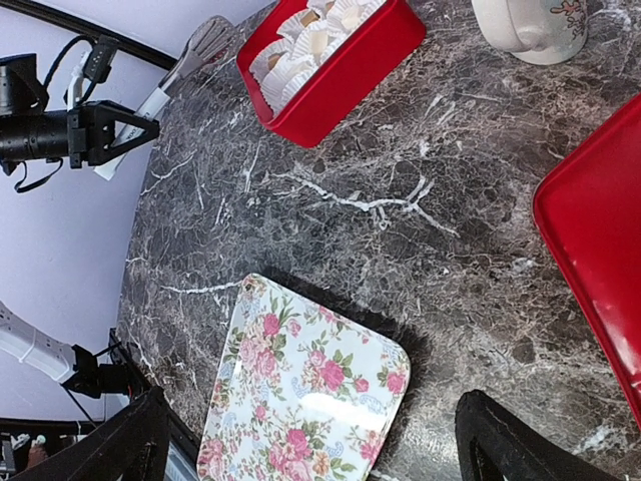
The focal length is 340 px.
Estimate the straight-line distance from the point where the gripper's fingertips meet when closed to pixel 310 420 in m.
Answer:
0.215

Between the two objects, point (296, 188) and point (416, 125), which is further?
point (296, 188)

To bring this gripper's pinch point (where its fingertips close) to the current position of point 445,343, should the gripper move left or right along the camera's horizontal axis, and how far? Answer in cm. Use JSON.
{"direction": "right", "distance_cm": 9.2}

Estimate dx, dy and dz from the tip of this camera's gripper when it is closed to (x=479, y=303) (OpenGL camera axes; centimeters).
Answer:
(11.1, 1.1, -11.4)

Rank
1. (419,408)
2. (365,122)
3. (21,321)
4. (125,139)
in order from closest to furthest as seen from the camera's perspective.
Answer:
(419,408)
(365,122)
(125,139)
(21,321)

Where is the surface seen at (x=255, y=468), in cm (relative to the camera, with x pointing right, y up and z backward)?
(-6.0, -24.5, -31.2)

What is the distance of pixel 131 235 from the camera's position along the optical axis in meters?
0.742

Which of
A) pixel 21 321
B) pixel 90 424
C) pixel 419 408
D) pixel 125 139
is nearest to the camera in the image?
pixel 419 408

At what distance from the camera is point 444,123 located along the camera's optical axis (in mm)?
249

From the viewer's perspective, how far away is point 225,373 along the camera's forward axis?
14.42 inches

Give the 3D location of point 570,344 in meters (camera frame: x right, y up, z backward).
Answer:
(0.156, -0.062, -0.159)

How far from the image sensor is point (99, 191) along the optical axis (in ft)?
2.359

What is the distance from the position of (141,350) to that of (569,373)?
0.662 m

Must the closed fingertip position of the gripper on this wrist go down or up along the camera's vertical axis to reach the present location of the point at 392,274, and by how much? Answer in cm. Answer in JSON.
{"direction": "up", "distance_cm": 2.7}

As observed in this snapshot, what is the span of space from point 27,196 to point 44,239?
109mm

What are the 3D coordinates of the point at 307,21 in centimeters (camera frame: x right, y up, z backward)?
(-0.4, 27.6, -37.3)

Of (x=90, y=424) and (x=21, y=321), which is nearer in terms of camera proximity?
(x=21, y=321)

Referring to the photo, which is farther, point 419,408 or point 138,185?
point 138,185

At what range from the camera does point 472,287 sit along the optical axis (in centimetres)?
21.3

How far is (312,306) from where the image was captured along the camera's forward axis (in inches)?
11.33

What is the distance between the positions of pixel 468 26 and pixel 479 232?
0.618ft

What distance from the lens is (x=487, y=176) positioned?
0.219 meters

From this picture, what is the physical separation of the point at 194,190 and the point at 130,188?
36.2 centimetres

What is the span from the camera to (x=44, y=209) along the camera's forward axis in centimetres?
62.6

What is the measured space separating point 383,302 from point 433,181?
0.329ft

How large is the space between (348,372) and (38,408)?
871 millimetres

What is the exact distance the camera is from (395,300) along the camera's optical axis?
0.254m
